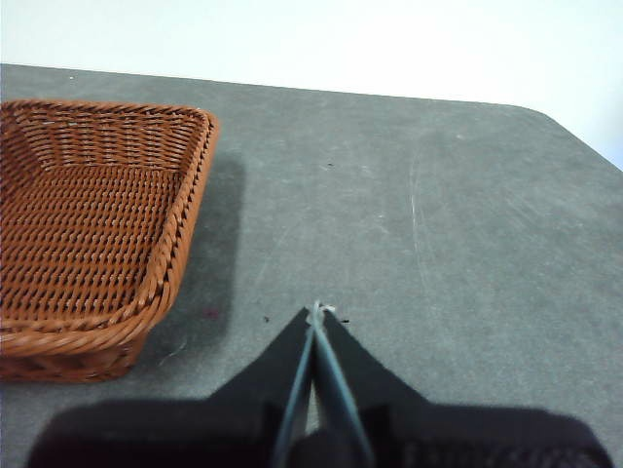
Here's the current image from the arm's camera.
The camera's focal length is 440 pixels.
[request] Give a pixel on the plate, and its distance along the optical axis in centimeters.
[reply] not found
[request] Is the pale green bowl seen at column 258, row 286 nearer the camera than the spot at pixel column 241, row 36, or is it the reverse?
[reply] not found
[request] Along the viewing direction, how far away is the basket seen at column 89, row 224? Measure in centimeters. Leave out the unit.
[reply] 34.0
